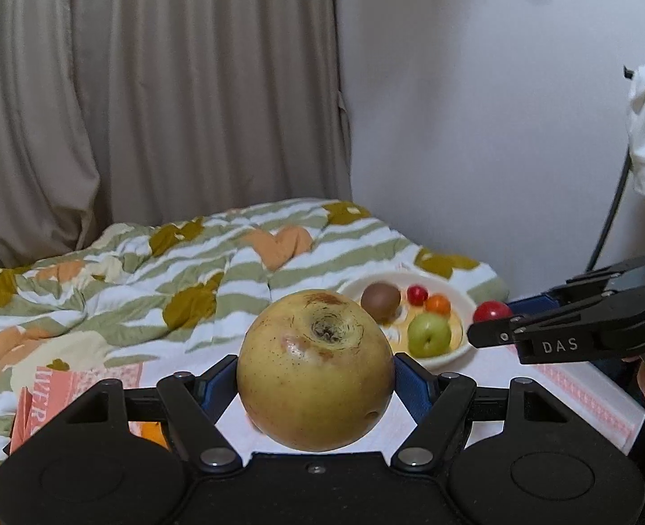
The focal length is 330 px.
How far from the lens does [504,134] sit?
0.795 meters

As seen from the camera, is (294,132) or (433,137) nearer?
(433,137)

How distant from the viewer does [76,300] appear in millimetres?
768

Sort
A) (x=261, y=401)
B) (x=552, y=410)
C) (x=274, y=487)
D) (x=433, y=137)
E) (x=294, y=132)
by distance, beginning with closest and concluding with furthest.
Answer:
(x=274, y=487), (x=552, y=410), (x=261, y=401), (x=433, y=137), (x=294, y=132)

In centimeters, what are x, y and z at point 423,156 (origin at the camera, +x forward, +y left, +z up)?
(110.8, -35.7, 37.7)

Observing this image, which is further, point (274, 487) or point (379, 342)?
point (379, 342)

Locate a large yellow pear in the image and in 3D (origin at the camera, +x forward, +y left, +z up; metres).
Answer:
[315, 368], at (0.111, 0.002, -0.036)

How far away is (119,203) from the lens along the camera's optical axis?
1.216 m

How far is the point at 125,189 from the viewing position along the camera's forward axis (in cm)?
120.4

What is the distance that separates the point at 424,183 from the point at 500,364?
0.889m

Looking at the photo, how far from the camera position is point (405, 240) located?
1.041m

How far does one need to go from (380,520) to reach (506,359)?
0.416 metres

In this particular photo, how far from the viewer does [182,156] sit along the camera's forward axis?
129.6 centimetres

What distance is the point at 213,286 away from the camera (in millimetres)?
851

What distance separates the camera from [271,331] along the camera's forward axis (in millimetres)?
122

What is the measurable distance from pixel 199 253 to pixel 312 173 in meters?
0.802

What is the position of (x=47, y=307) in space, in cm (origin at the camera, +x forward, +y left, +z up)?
(71.7, 79.1, -11.5)

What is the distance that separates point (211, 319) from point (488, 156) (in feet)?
2.870
